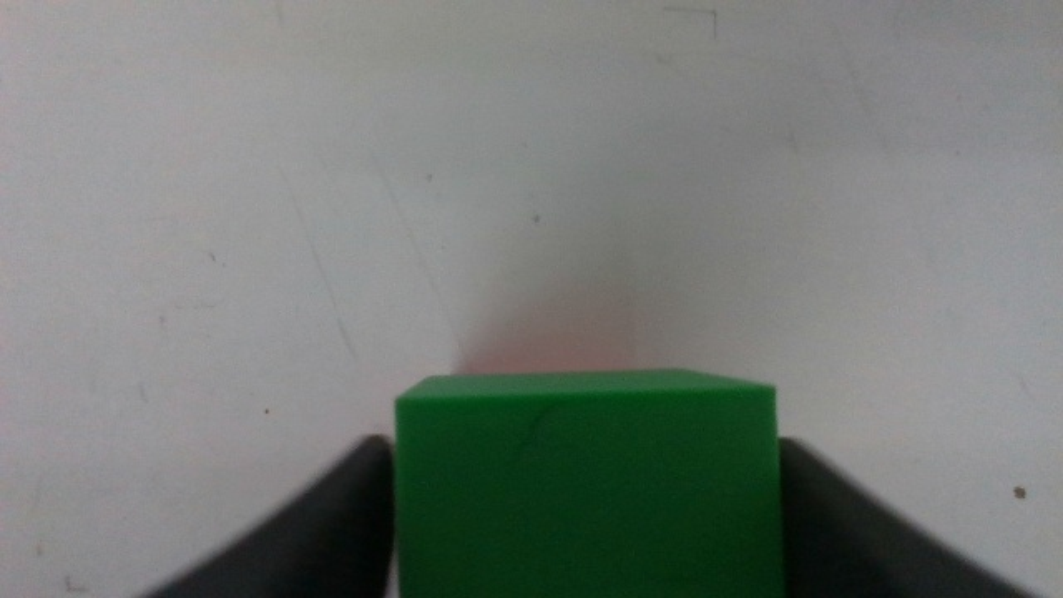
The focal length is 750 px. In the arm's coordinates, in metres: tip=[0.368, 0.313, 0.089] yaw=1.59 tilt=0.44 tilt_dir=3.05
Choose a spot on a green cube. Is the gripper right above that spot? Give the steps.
Green cube: pixel (585, 484)
Spot straight below the gripper: (573, 497)
Offset right in the image ≈ -0.001 m
Offset up in the image ≈ 0.005 m
Image right, in the arm's axes = (cos(yaw), sin(yaw)) = (cos(1.59), sin(1.59)) = (-0.019, 1.000)
Image up, in the arm's axes = (-sin(yaw), cos(yaw)) = (-1.000, -0.019)
Move = offset right × image right + offset up × image up = -0.001 × (-0.019, 1.000) + 0.005 × (-1.000, -0.019) = (-0.005, -0.001) m
Goal = tip + move = (0.368, 0.313) + (-0.005, -0.001) = (0.363, 0.312) m
Distance to move = √((-0.005)² + (-0.001)²) = 0.005 m
Lined up (within 0.02 m)? 0.005 < 0.02, so yes
